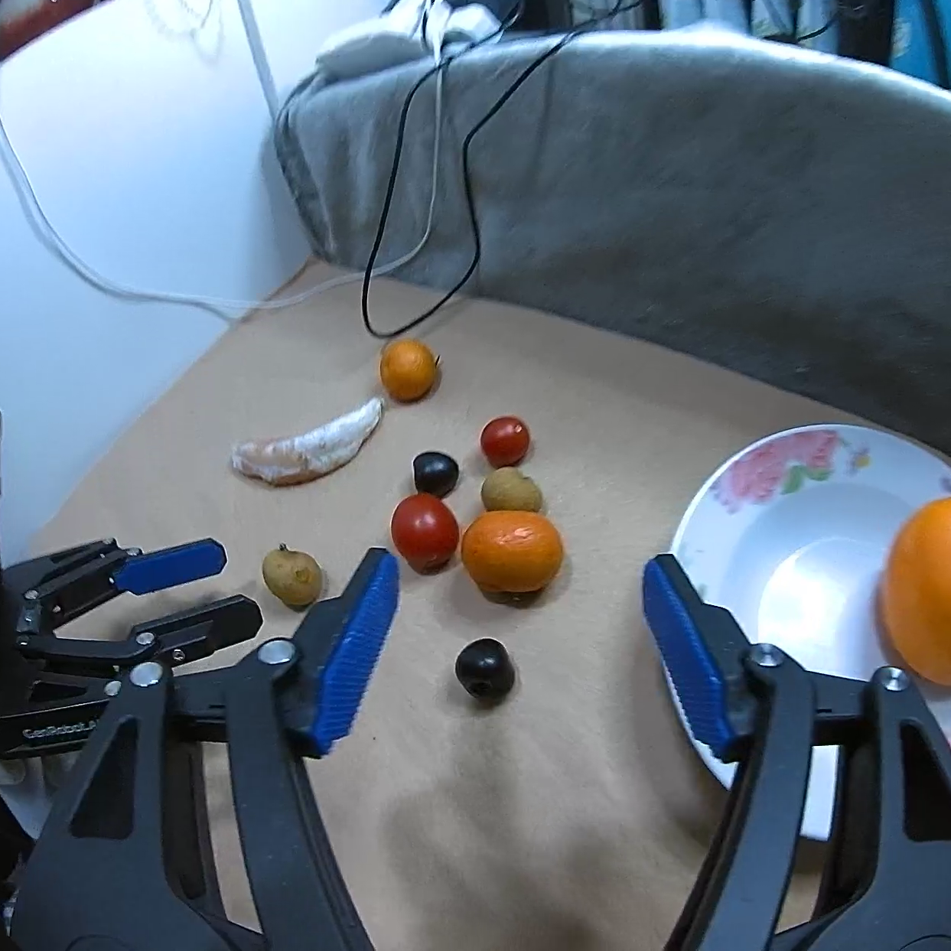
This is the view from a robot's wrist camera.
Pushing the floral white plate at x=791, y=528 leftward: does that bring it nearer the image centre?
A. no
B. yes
B
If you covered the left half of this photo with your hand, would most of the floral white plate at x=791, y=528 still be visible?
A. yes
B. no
A
